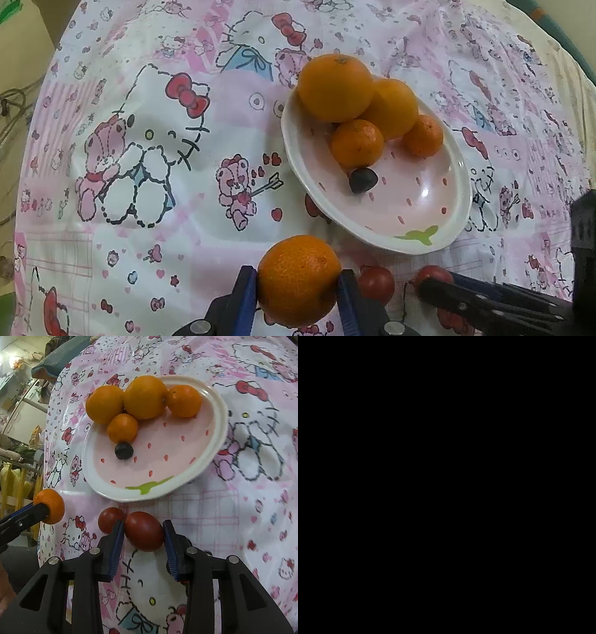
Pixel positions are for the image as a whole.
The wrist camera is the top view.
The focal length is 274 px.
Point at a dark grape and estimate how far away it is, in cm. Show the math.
Pixel: (363, 180)
Opposite edges: (349, 187), (375, 174)
Span in the image = √((375 - 349)² + (187 - 174)²) = 29 px
Physical span ≈ 2.4 cm
Distance = focal length × physical span / span in the image = 274 × 2.4 / 29 = 22.7 cm
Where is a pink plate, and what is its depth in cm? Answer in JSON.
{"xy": [445, 228], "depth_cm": 21.6}
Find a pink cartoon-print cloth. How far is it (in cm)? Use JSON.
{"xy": [152, 135], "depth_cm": 17.8}
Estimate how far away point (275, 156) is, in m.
0.208
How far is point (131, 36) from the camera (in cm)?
20.0
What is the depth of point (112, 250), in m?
0.145
